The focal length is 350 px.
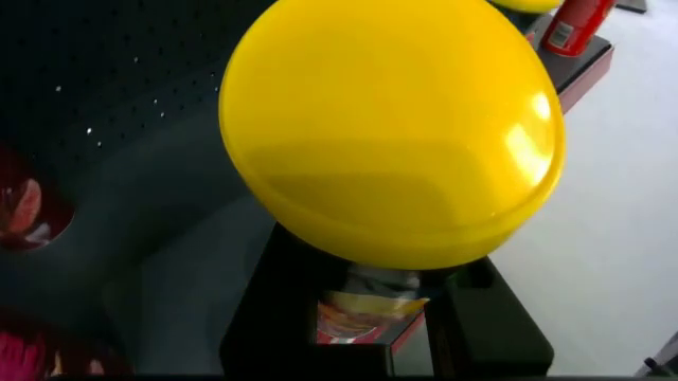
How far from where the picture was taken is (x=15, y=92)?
0.999ft

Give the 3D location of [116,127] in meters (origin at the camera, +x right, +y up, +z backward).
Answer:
(-0.248, 0.077, -0.378)

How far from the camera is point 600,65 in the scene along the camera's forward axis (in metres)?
0.549

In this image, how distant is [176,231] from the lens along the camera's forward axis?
33.5 cm

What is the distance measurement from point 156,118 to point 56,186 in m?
0.124

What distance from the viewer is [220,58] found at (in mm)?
417

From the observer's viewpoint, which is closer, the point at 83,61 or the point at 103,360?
the point at 103,360

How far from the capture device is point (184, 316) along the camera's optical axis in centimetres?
28.7

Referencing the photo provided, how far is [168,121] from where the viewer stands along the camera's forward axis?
0.416 metres

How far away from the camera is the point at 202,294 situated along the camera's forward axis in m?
0.298

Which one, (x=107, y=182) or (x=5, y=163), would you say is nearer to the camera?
(x=5, y=163)

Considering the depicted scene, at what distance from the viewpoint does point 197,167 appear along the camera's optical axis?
0.384 meters

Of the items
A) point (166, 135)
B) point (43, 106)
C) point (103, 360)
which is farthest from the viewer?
point (166, 135)

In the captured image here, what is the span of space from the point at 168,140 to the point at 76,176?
10.0 cm

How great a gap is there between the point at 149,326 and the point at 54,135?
8.73 inches

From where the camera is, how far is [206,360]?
10.50 inches

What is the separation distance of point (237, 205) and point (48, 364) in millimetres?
202

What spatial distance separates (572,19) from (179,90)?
55.9cm

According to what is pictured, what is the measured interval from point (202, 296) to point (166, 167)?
6.45 inches

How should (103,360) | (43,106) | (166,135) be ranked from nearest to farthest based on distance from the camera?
(103,360)
(43,106)
(166,135)

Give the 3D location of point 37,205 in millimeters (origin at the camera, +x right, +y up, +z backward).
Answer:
(-266, -7, -301)

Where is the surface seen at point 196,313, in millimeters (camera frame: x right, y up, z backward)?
(-120, -98, -288)
